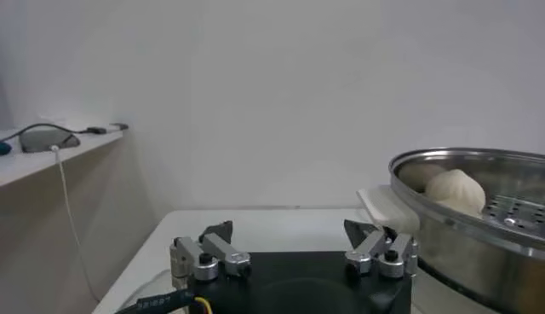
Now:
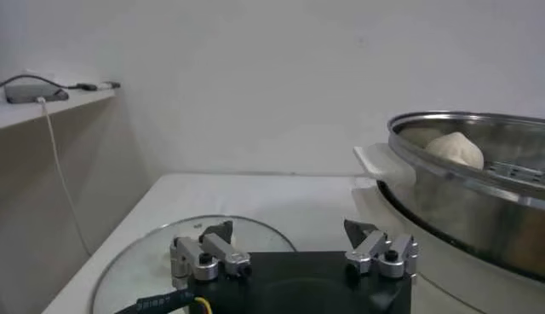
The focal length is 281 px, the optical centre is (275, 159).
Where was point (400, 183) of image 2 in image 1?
[404, 229]
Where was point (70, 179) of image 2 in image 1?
[77, 219]
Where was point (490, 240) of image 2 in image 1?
[497, 288]
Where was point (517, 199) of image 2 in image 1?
[518, 249]
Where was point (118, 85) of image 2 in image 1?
[126, 127]
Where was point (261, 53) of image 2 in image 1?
[262, 92]
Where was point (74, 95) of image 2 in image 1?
[85, 140]
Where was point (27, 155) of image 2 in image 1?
[37, 196]
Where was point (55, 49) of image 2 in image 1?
[68, 96]
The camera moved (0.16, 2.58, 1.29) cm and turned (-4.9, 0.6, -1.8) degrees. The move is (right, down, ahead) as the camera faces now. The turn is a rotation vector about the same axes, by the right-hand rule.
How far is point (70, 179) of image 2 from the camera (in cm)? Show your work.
In image 1: (77, 219)
Lens distortion: small
Corrected for the turn = (77, 219) rotated by (4.9, -0.6, 1.8) degrees = (74, 188)
Disparity in y = 188 - 179 = 9 px, too small to triangulate
Estimated depth: about 74.3 cm
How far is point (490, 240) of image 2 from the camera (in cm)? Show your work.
In image 1: (497, 288)
Lens distortion: small
Corrected for the turn = (497, 288) rotated by (4.9, -0.6, 1.8) degrees = (481, 266)
Disparity in y = 266 - 240 = 26 px
Pixels from centre = 266 - 159 = 107 px
Depth = (focal length * move down - pixels from centre * move ahead) / disparity = (281 * 2.58 - 107 * 1.29) / 26 = (724.98 - 138.03) / 26 = 586.95 / 26 = 22.6 cm
